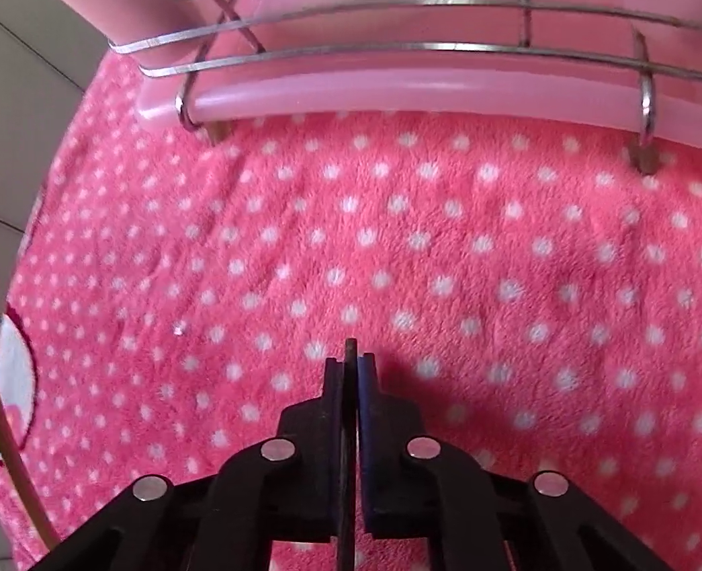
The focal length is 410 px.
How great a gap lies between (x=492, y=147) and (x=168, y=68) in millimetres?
143

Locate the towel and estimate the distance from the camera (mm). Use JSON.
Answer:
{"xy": [480, 276], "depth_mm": 131}

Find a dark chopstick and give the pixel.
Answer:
[346, 558]

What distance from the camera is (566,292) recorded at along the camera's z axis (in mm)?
120

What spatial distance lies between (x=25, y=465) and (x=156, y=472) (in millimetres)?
128

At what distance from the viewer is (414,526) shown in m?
0.069

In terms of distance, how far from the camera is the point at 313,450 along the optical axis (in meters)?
0.084

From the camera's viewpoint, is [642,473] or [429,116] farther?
[429,116]

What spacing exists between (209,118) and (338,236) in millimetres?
75

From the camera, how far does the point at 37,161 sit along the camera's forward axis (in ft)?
2.123

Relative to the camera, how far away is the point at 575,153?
0.129 metres

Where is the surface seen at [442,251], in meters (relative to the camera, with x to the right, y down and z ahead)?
(0.031, -0.011, 0.137)

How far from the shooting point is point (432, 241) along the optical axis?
13.9cm

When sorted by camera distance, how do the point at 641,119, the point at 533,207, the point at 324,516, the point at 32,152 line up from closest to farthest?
1. the point at 324,516
2. the point at 641,119
3. the point at 533,207
4. the point at 32,152

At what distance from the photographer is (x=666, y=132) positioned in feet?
0.304

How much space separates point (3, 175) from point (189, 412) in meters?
0.789

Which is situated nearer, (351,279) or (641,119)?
(641,119)

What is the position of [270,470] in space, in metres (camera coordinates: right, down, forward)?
(-0.016, 0.037, 0.075)

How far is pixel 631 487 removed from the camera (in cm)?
9.7
